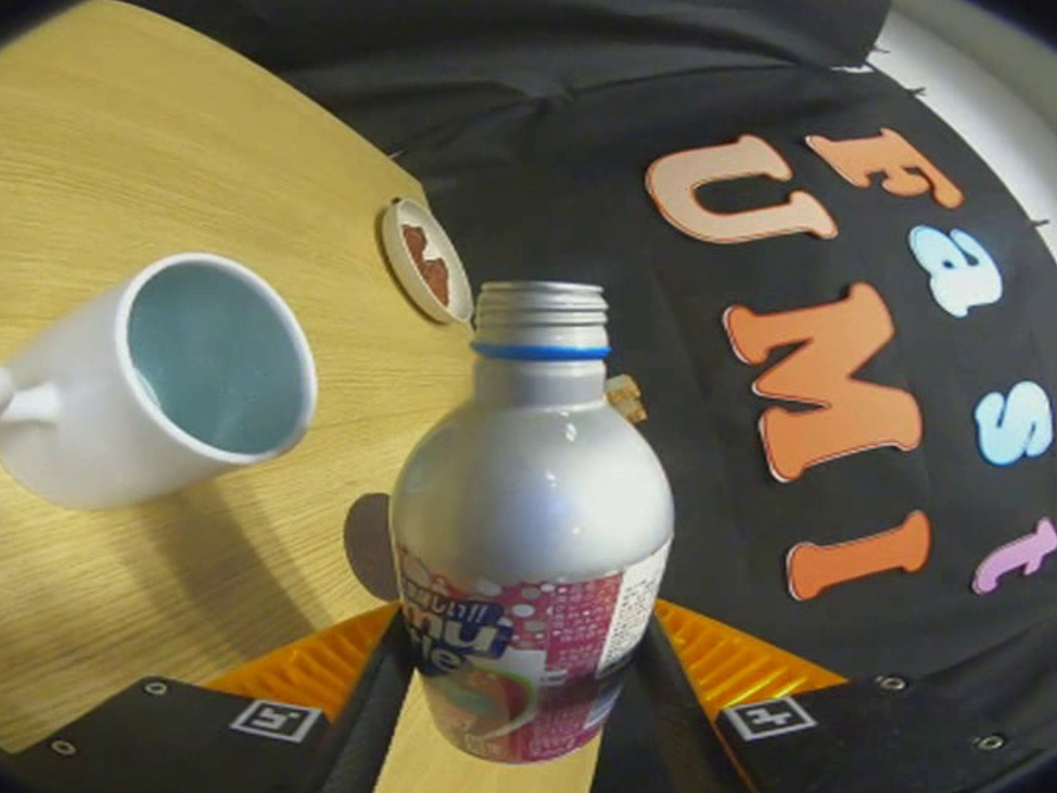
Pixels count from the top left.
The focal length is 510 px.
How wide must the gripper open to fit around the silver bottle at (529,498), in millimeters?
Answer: about 63mm
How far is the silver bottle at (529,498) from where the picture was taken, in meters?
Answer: about 0.097m
